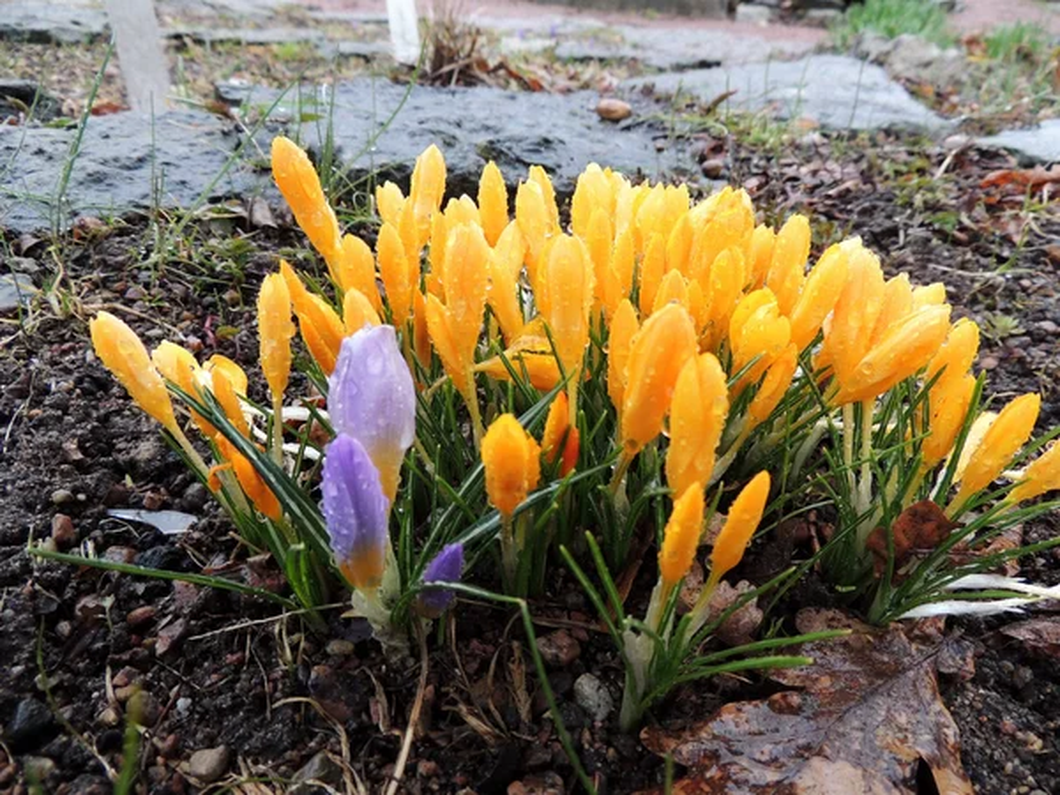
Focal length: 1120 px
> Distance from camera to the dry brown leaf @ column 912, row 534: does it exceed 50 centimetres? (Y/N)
N
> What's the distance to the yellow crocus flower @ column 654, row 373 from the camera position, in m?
It's 0.280 metres away.
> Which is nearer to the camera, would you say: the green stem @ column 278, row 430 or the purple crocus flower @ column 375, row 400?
It looks like the purple crocus flower is nearer.
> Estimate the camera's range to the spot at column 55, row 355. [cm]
It's about 45.8 centimetres away.
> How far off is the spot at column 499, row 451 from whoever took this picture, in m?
0.279 metres from the camera.
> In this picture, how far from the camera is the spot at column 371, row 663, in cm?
33.2 centimetres.
